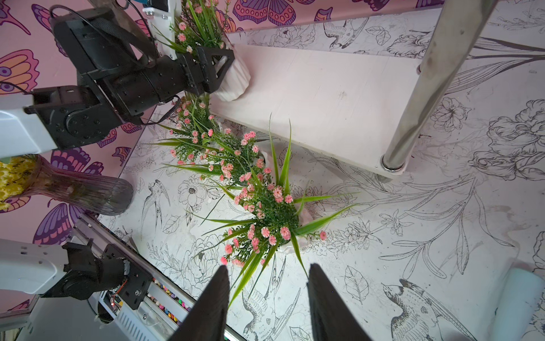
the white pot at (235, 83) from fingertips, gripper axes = 7.4 cm to the left, then 5.3 cm up, then 39.6 cm forward.
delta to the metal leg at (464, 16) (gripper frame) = 11.1 cm to the right, then 11.1 cm up, then 7.1 cm forward.
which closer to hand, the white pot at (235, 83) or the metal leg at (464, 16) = The metal leg.
